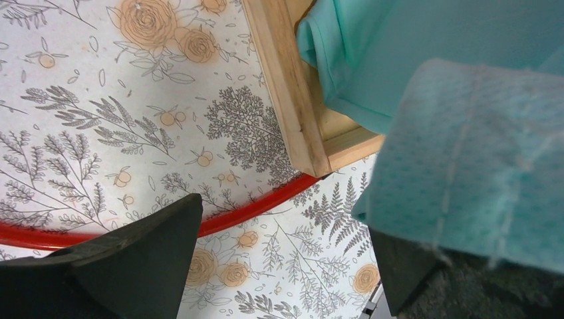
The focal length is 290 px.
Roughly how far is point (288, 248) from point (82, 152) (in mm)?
212

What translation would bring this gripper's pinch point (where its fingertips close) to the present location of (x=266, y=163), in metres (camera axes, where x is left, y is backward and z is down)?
(0.017, -0.136, -0.017)

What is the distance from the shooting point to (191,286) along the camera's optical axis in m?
0.28

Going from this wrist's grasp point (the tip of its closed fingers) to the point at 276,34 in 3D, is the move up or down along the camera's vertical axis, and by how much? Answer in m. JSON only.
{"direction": "up", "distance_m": 0.116}

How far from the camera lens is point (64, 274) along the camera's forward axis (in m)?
0.06

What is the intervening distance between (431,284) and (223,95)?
22.3cm

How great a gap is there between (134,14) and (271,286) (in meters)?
0.29

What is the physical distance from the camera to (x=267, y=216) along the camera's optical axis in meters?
0.30

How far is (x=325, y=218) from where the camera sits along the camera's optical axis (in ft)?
1.06

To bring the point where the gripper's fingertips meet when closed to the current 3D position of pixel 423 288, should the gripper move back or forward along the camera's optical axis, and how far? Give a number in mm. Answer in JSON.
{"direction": "back", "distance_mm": 63}

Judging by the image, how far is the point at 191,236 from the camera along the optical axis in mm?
131

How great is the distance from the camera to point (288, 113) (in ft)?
0.80

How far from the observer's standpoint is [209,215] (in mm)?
272

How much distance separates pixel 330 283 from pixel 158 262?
288 millimetres

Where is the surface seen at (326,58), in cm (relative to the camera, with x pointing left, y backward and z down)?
(-3.7, -25.4, -9.2)

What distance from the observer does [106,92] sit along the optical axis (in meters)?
0.22

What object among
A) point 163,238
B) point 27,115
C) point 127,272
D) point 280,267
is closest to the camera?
point 127,272

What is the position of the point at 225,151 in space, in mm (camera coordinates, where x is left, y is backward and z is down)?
(55, -268, -10)

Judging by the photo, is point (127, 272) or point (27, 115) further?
point (27, 115)

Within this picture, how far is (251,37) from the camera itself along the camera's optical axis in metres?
0.26

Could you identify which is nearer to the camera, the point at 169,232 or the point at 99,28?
the point at 169,232

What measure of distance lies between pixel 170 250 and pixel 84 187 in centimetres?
16.8

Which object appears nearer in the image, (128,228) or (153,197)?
(128,228)

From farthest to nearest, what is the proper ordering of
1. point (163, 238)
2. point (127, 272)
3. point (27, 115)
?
1. point (27, 115)
2. point (163, 238)
3. point (127, 272)

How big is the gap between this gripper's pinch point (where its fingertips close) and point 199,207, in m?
0.04

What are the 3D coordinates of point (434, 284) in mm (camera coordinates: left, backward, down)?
(-42, -80, 34)

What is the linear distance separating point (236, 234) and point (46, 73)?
7.93 inches
